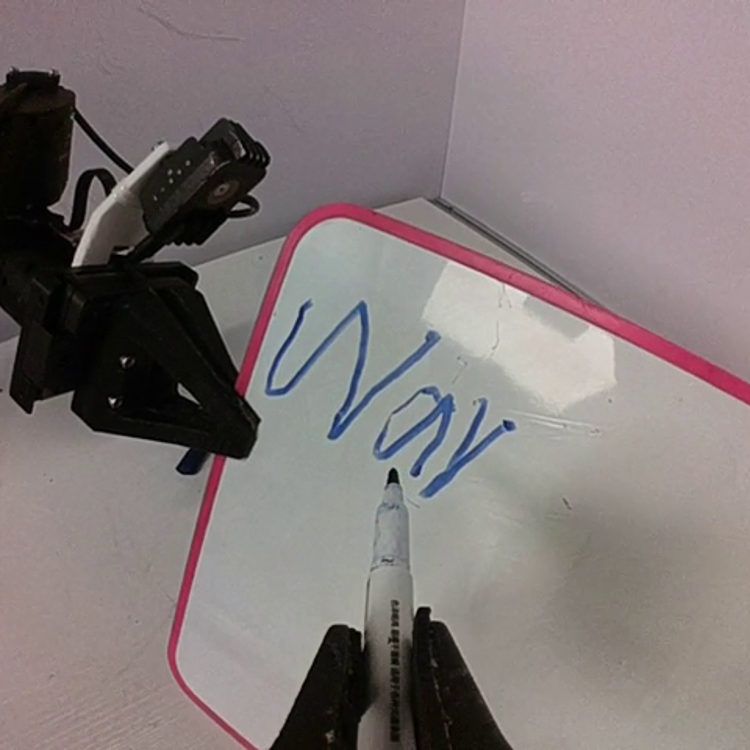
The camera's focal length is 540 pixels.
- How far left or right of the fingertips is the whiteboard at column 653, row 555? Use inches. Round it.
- For the whiteboard at column 653, row 555: 3 inches right.
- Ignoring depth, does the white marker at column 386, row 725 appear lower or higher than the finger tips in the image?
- In the image, the white marker at column 386, row 725 appears lower than the finger tips.
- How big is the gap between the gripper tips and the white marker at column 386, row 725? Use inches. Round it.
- Close to 1 inch.
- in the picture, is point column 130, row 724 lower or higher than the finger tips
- In the picture, point column 130, row 724 appears lower than the finger tips.
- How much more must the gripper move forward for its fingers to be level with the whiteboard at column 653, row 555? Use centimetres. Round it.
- It's 5 centimetres.
